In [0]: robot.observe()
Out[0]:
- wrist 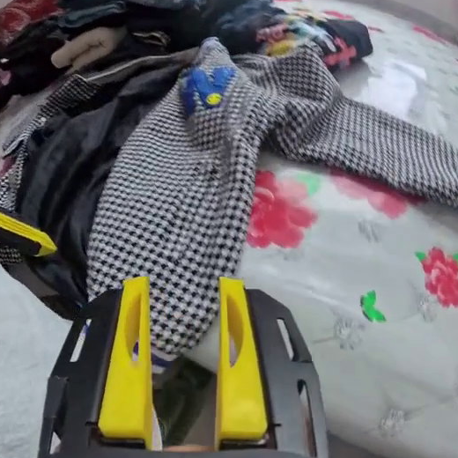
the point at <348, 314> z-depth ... 29 centimeters
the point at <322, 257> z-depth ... 34 centimeters
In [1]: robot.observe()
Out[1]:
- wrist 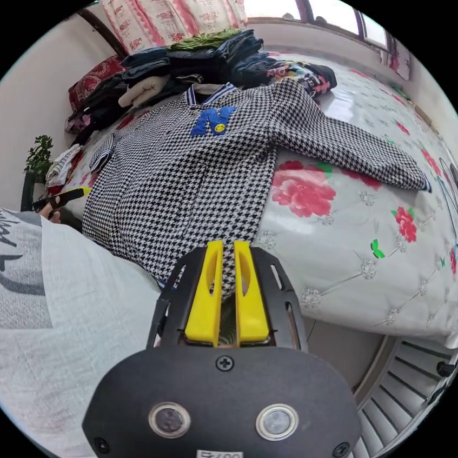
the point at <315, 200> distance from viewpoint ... 28 centimeters
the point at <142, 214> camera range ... 34 centimeters
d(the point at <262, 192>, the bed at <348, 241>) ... 19 centimeters
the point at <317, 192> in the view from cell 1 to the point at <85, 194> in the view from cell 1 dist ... 85 centimeters
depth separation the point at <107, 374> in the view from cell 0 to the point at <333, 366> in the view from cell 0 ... 20 centimeters
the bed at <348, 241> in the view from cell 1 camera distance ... 24 centimeters
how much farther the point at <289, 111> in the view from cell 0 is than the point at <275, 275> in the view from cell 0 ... 8 centimeters
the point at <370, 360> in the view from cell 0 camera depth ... 26 centimeters
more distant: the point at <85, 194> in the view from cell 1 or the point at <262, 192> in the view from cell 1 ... the point at <85, 194> in the view from cell 1
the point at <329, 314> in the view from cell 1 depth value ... 21 centimeters
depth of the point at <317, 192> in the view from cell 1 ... 29 centimeters
